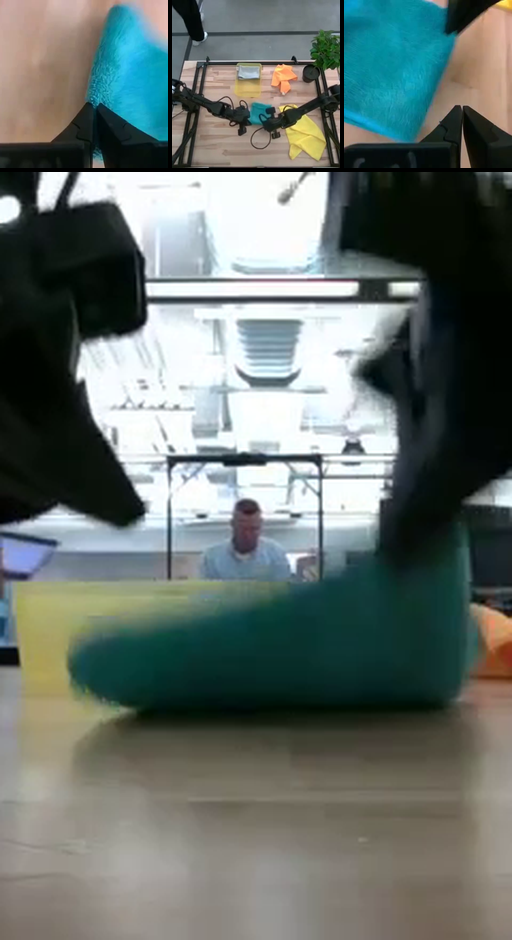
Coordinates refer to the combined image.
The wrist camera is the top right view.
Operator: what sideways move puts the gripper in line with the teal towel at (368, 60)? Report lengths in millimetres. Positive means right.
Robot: -94
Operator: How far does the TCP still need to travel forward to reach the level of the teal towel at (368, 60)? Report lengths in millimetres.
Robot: 60
